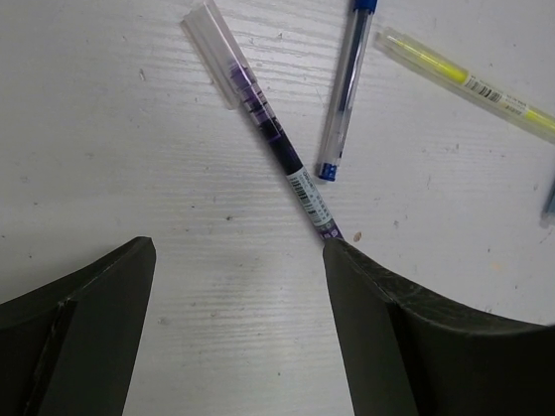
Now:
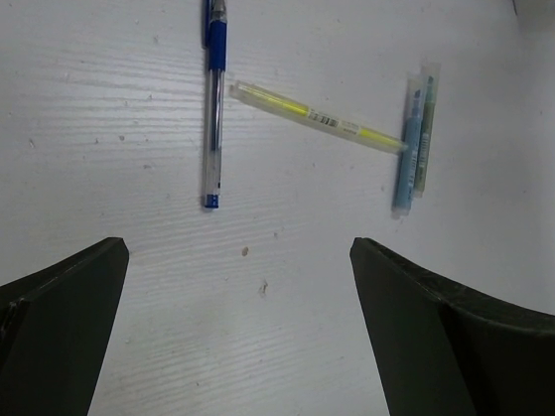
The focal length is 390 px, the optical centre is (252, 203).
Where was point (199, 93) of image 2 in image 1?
[337, 38]
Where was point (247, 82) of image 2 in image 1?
[398, 31]
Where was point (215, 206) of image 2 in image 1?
[331, 178]
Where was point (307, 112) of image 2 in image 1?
[465, 79]
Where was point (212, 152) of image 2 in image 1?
[340, 113]
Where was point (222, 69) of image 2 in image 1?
[371, 11]
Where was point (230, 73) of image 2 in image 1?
[379, 18]
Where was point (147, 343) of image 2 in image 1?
[232, 319]
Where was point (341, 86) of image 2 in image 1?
[513, 50]
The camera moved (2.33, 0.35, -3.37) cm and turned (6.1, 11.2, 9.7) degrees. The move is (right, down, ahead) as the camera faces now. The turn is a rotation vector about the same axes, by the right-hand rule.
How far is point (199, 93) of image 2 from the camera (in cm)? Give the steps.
Same point in image 1: (337, 38)
Lens distortion: small
Corrected for the turn = (337, 38) rotated by (-6.1, -11.2, -9.7) degrees = (234, 82)
Disparity in x = 234 − 199 = 35 px
Pixels from centre = 234 − 252 = -18 px
Depth = (focal length × move right − pixels from centre × move ahead) ÷ disparity = (390 × 2.33 − (-18) × (-3.37)) ÷ 35 = (908.7 − 60.66) ÷ 35 = 848.04 ÷ 35 = 24.2 cm
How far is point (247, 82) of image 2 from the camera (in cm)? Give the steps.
Same point in image 1: (398, 31)
Lens distortion: small
Corrected for the turn = (398, 31) rotated by (-6.1, -11.2, -9.7) degrees = (288, 71)
Disparity in x = 288 − 247 = 41 px
Pixels from centre = 288 − 252 = 36 px
Depth = (focal length × move right − pixels from centre × move ahead) ÷ disparity = (390 × 2.33 − 36 × (-3.37)) ÷ 41 = (908.7 − (-121.32)) ÷ 41 = 1030.02 ÷ 41 = 25.1 cm
